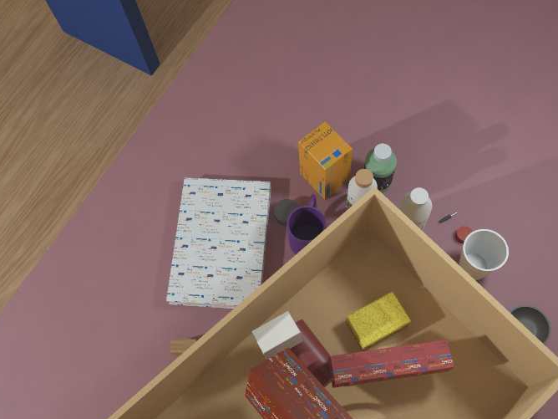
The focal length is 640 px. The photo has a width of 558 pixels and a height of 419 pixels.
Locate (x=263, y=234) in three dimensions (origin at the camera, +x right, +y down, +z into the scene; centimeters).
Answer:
(-2.9, 4.6, 117.2)

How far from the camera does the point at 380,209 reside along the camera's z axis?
1.06 metres

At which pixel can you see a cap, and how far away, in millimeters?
[284, 210], 1192 millimeters

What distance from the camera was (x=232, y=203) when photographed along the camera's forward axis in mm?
1200

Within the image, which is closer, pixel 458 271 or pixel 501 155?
pixel 458 271

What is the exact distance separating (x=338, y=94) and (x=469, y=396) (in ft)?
2.07

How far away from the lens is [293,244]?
1.14 meters

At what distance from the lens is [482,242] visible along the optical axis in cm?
111.8

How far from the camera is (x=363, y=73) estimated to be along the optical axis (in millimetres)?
1322

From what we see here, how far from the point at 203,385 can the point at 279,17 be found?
789 millimetres

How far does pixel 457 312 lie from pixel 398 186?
265 mm

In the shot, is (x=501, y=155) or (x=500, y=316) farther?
(x=501, y=155)

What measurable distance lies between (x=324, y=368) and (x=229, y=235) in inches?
11.92

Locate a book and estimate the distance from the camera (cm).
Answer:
[219, 242], 117.1 cm

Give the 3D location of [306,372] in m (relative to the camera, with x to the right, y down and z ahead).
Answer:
(0.042, 0.244, 0.951)

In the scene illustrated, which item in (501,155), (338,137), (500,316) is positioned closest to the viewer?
(500,316)

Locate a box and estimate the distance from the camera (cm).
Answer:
(277, 335), 100.0 cm

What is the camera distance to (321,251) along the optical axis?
1.05 meters

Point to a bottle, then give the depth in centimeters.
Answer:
(382, 166), 113.0 centimeters

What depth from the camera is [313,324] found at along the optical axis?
1.12 m

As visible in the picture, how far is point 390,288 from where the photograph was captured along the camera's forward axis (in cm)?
114.1
